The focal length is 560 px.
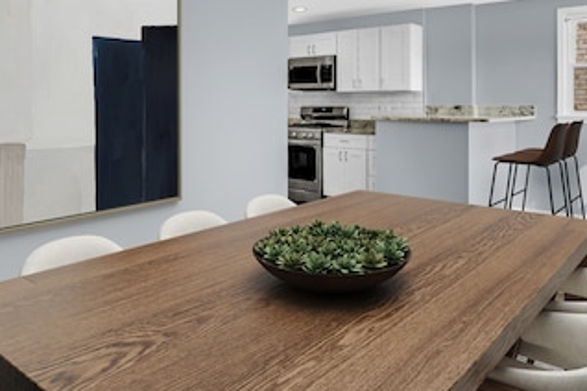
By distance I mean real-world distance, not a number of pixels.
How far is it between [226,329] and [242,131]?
258 centimetres

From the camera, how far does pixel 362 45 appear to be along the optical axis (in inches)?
248

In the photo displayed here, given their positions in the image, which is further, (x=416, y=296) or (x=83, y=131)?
(x=83, y=131)

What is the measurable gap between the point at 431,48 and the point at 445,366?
5.40 meters

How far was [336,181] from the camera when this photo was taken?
251 inches

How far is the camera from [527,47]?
539 cm

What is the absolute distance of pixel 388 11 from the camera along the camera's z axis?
615 cm

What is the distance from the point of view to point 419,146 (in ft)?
16.3

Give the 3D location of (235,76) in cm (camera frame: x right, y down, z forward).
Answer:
(-38, -79, 363)

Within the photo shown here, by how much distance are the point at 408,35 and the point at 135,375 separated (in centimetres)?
547

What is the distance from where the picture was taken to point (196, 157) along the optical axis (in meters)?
3.45

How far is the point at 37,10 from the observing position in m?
2.56

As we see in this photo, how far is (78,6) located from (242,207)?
1.68 meters

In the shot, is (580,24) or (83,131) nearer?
(83,131)

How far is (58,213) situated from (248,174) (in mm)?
1366

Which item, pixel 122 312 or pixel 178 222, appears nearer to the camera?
pixel 122 312

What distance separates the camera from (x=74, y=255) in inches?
75.9

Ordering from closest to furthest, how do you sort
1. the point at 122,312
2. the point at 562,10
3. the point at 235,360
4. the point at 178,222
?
the point at 235,360 → the point at 122,312 → the point at 178,222 → the point at 562,10

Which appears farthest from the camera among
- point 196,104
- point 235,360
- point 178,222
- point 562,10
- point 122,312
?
point 562,10

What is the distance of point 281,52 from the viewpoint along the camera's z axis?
3956 mm

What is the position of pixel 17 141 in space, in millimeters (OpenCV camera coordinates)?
(-1282, -261, 2586)

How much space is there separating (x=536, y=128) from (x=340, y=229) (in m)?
4.47

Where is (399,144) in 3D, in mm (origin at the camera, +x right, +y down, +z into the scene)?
(961, -478, 5091)
